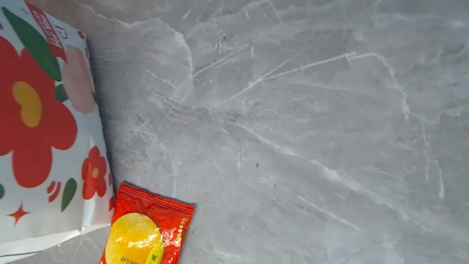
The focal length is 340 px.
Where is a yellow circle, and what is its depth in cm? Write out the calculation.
Position in the image: (133, 238)
Endpoints: (110, 235), (146, 257)
Span in pixels = sqrt((146 - 110)^2 + (257 - 235)^2) = 42 px
Actual span: about 4.2 cm
Depth = focal length * actual span / span in pixels = 340 * 4.2 / 42 = 34.0 cm
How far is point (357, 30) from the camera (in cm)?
30.2
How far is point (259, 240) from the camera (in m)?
0.30
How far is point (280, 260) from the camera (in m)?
0.29
